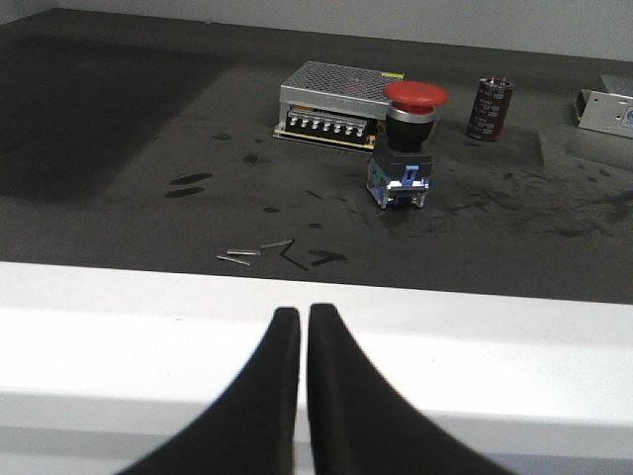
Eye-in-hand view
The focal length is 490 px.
Side of the red-capped push button with respect to the end effector: left or right?
A: left
B: right
B

Going 500 millimeters along the direction the fingers point: short of the red-capped push button still?
A: No
B: Yes
A

